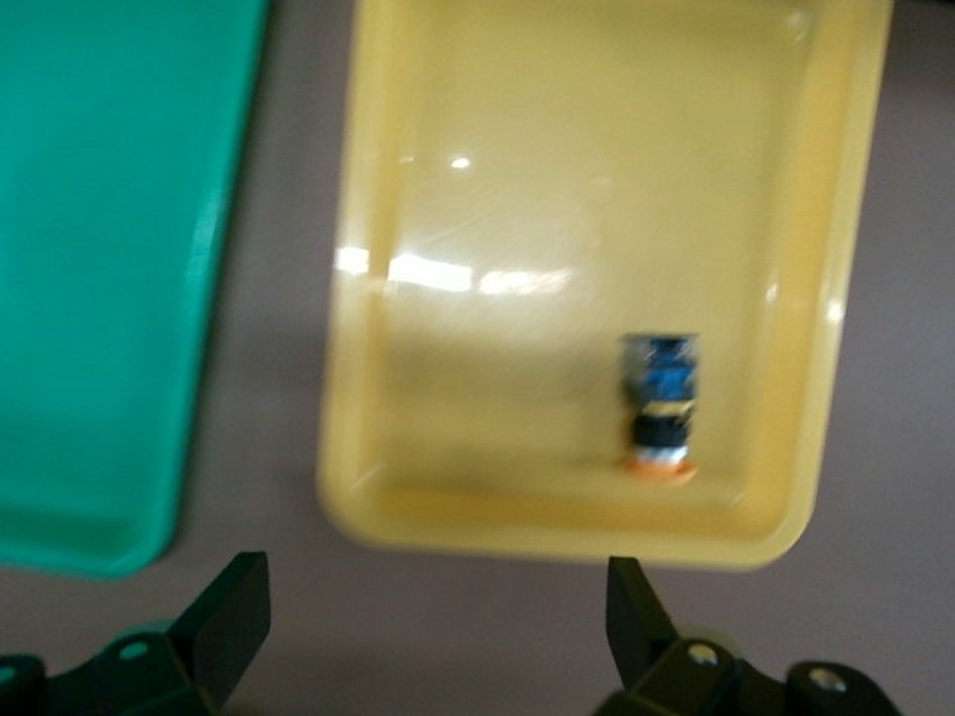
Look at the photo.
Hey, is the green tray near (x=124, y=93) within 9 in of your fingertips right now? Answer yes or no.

no

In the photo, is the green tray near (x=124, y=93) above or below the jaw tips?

above

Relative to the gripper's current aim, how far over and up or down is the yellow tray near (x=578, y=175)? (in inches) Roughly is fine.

right by 3, then up by 6

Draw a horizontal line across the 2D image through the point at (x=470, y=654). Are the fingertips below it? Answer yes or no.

no

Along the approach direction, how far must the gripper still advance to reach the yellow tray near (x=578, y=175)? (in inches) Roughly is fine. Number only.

7

